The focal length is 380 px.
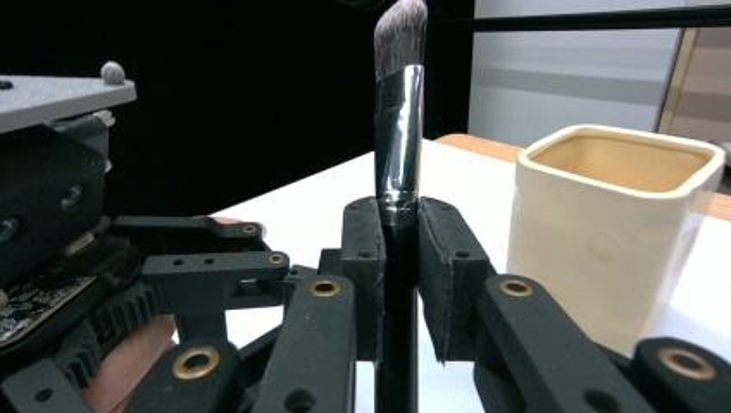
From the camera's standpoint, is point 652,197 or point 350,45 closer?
point 652,197

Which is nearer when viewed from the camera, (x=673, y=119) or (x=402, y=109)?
(x=402, y=109)

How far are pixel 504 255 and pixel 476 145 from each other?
0.970 feet

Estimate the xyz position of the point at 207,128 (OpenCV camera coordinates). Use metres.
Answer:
(-0.394, -0.196, 0.940)

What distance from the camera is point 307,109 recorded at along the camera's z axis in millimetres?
1126

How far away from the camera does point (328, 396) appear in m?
0.044

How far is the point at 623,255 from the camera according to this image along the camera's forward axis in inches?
7.04

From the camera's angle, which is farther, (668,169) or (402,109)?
(668,169)

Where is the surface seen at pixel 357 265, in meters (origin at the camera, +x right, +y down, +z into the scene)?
(-0.001, 0.011, 0.070)

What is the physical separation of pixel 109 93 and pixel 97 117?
0.060 feet

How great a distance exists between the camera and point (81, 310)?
4.20 inches

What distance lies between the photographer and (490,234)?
1.101 feet

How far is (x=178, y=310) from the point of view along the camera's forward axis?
13.0 centimetres

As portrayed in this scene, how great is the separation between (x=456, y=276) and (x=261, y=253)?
0.088 meters

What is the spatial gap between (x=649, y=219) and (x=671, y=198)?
0.039ft

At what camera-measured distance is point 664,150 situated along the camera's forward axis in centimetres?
21.4

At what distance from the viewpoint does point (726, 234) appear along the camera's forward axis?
0.982ft

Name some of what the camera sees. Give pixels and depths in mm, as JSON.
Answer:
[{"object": "brush", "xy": [399, 112], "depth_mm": 92}]
